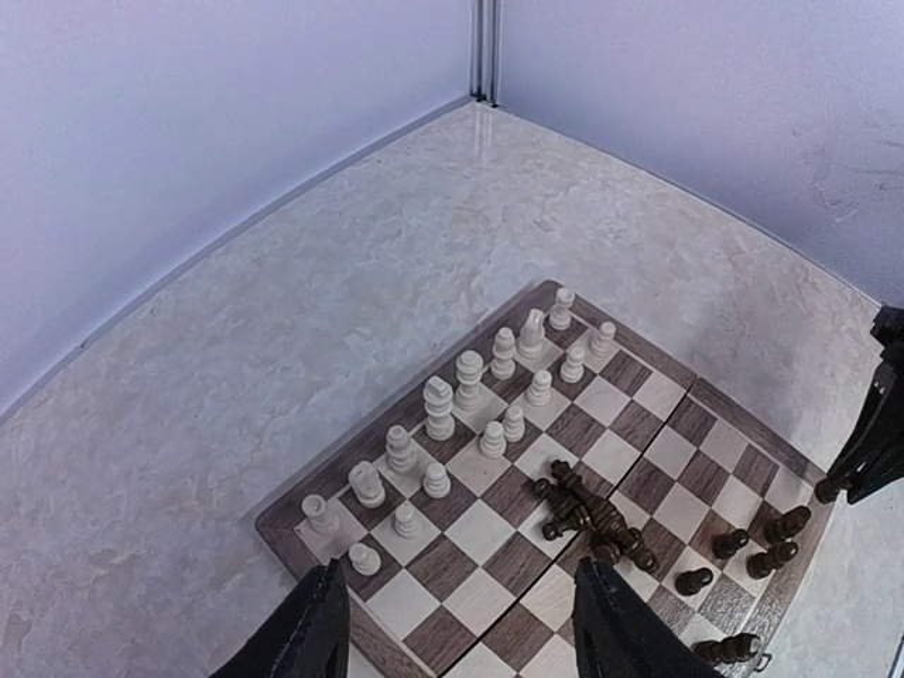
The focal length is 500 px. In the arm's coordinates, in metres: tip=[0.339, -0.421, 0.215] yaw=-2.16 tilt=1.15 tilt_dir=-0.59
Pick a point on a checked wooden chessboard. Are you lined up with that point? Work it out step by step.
Checked wooden chessboard: at (472, 596)
Going straight down, the gripper lands at: (458, 648)
Gap right in the image ≈ 0.009 m
Gap up in the image ≈ 0.030 m
Image right, in the arm's axes = (cos(yaw), sin(yaw)) = (cos(-2.16), sin(-2.16)) = (-0.556, -0.831)
Image up, in the arm's axes = (-sin(yaw), cos(yaw)) = (0.831, -0.556)
Move = gap right * image right + gap up * image up = 0.009 * (-0.556, -0.831) + 0.030 * (0.831, -0.556) = (0.020, -0.024) m
New position = tip + move = (0.339, -0.421) + (0.020, -0.024) = (0.359, -0.445) m
Distance to move = sqrt(0.020^2 + (-0.024)^2) = 0.031 m
Lined up (within 0.02 m)? 0.031 >= 0.02, so no
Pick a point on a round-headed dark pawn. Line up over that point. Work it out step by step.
Round-headed dark pawn: at (726, 544)
Going straight down, the gripper lands at: (458, 648)
Gap right in the image ≈ 0.162 m
Gap up in the image ≈ 0.043 m
Image right, in the arm's axes = (cos(yaw), sin(yaw)) = (cos(-2.16), sin(-2.16)) = (-0.556, -0.831)
Image up, in the arm's axes = (-sin(yaw), cos(yaw)) = (0.831, -0.556)
Move = gap right * image right + gap up * image up = 0.162 * (-0.556, -0.831) + 0.043 * (0.831, -0.556) = (-0.054, -0.159) m
New position = tip + move = (0.339, -0.421) + (-0.054, -0.159) = (0.285, -0.580) m
Distance to move = sqrt((-0.054)^2 + (-0.159)^2) = 0.168 m
Lined up before the move (within 0.02 m)? 0.168 >= 0.02, so no
